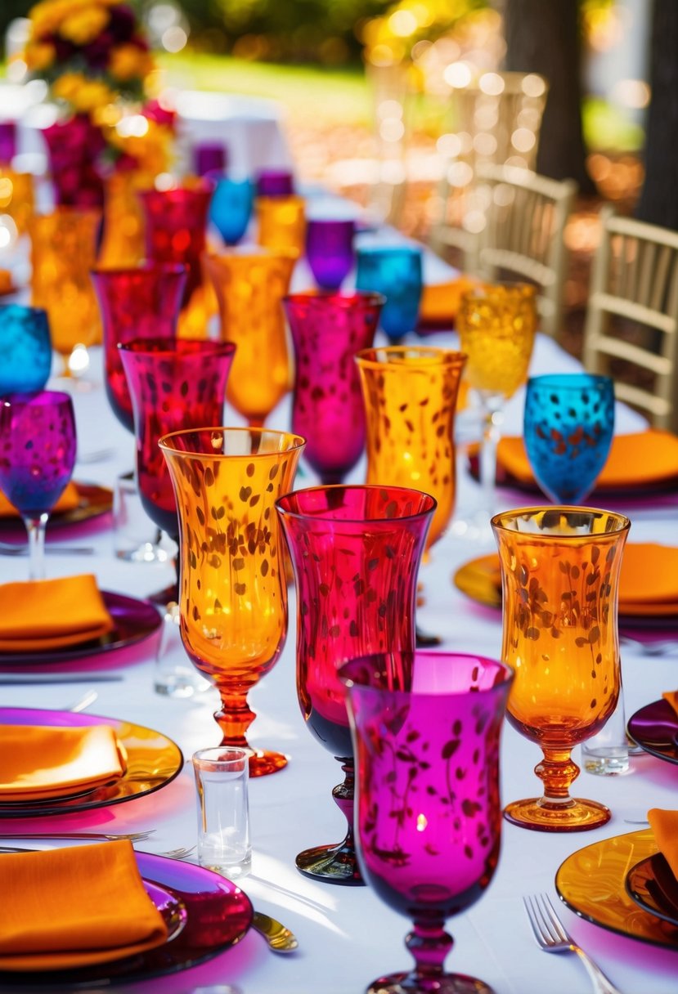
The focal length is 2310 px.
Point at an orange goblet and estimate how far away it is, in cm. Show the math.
Location: (231, 561)
Edge pixels: (226, 427), (253, 773)
Size in pixels = sqrt((253 - 226)**2 + (773 - 427)**2) = 347 px
True size ~ 19.7 cm
Distance = focal length * true size / size in pixels = 2310 * 19.7 / 347 = 131.1 cm
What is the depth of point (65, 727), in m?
1.369
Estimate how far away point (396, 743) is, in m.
1.062
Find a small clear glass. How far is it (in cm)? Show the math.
Location: (224, 810)
Edge pixels: (220, 745), (229, 879)
Size in pixels = sqrt((229 - 220)**2 + (879 - 745)**2) = 134 px
True size ~ 7.1 cm
Distance = focal length * true size / size in pixels = 2310 * 7.1 / 134 = 122.4 cm
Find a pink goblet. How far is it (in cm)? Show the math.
Location: (331, 376)
Edge pixels: (329, 481), (331, 294)
Size in pixels = sqrt((331 - 329)**2 + (481 - 294)**2) = 187 px
True size ~ 13.7 cm
Distance = focal length * true size / size in pixels = 2310 * 13.7 / 187 = 169.2 cm
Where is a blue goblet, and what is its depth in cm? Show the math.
Location: (567, 432)
Edge pixels: (563, 503), (572, 373)
Size in pixels = sqrt((572 - 563)**2 + (503 - 373)**2) = 130 px
True size ~ 9.3 cm
Distance = focal length * true size / size in pixels = 2310 * 9.3 / 130 = 165.3 cm
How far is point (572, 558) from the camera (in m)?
1.257
